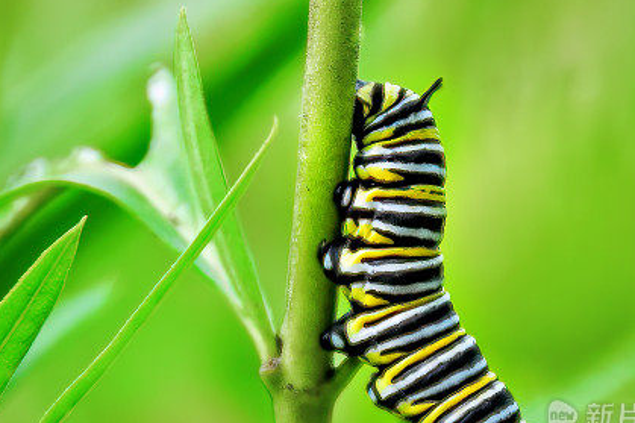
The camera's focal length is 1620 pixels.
depth reading for the narrow green leaf at pixel column 217, row 187 (cm): 14.0
the narrow green leaf at pixel column 217, row 187 / the spot at column 411, row 199 distance (cm): 1.7
depth of the spot at column 411, row 199 (cm): 13.9
distance between the spot at column 384, row 155 and the spot at column 408, row 200 (cm): 0.4
the spot at column 384, row 155 depth (cm): 13.8
distance from camera to the spot at column 165, row 205 (cm): 14.3
depth to the spot at column 408, row 200 (cm): 13.9
